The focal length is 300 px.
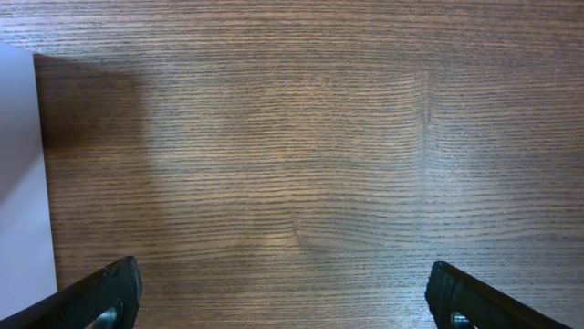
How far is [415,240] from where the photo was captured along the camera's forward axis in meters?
0.176

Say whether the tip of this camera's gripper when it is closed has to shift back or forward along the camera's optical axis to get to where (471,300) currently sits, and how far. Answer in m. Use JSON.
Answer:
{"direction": "back", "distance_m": 0.022}

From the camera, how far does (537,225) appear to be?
178 mm

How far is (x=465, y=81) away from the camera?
17.0cm

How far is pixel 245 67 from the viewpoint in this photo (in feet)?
0.540

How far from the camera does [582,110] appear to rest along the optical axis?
0.174 metres

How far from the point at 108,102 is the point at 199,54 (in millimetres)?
57

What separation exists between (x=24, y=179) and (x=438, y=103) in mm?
229

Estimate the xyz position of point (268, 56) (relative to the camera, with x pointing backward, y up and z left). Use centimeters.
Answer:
(-16.5, 6.0, 1.1)

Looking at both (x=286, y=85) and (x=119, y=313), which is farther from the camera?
(x=286, y=85)

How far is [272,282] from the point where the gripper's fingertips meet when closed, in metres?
0.087

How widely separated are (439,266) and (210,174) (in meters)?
0.122

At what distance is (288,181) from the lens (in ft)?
0.557

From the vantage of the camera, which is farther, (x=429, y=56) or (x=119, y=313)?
(x=429, y=56)

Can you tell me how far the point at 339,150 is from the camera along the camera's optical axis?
170 mm

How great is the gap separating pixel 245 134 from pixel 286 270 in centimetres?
8.2

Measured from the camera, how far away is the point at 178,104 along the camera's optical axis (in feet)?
0.539

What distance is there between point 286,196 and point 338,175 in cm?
3.2

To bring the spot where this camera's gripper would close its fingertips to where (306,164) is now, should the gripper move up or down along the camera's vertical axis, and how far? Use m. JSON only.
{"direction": "up", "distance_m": 0.034}

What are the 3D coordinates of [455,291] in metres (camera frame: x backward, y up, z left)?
(-0.080, -0.035, -0.045)

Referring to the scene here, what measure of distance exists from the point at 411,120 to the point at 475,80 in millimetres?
44

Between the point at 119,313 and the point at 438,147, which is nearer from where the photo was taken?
the point at 119,313

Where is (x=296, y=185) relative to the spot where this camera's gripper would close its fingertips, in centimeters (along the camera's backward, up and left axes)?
(-7.5, 2.2, -0.4)

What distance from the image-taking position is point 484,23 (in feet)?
0.552

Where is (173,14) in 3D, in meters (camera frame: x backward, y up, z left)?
(-0.161, 0.082, 0.063)
